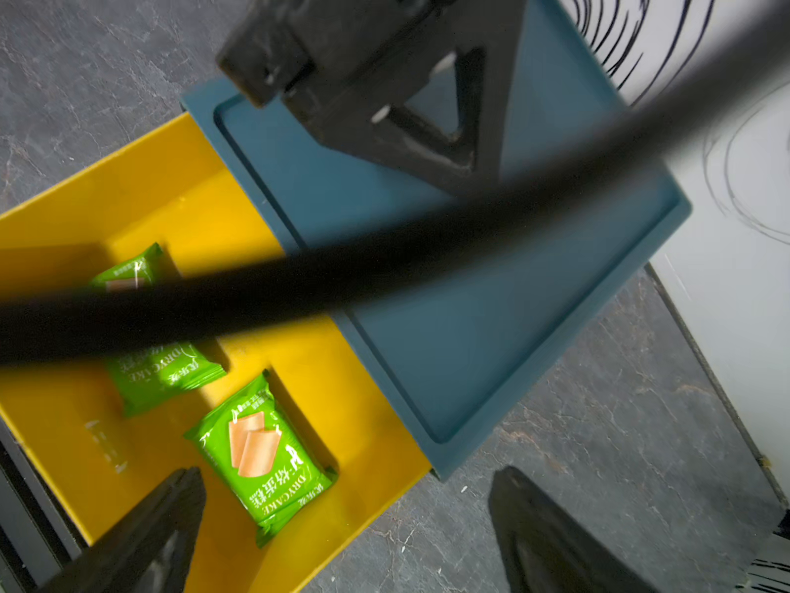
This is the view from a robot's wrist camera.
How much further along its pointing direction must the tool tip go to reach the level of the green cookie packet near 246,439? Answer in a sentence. Measured along the approach axis, the fingertips are short of the green cookie packet near 246,439 by 7cm.
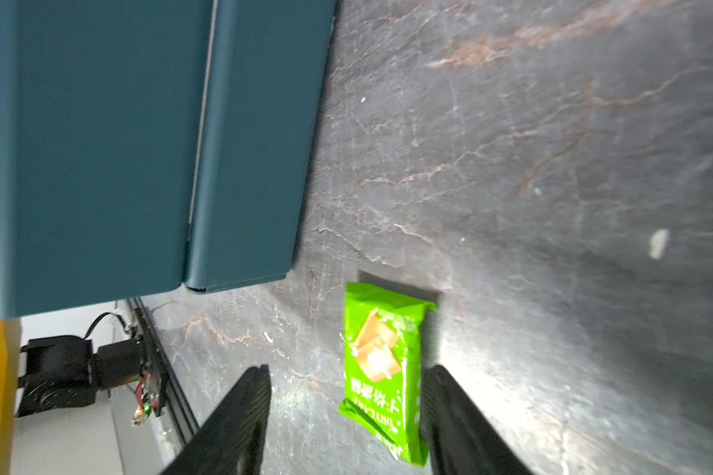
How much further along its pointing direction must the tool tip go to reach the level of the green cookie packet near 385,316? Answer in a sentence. Measured along the approach axis, the fingertips are short of the green cookie packet near 385,316 by 5cm.
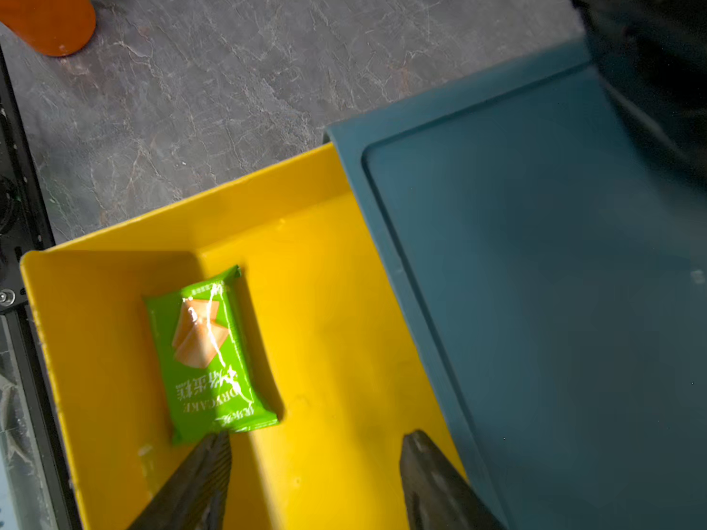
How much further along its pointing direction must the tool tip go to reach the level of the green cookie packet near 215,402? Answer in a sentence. Measured along the approach axis, the fingertips are short of the green cookie packet near 215,402 by 5cm.
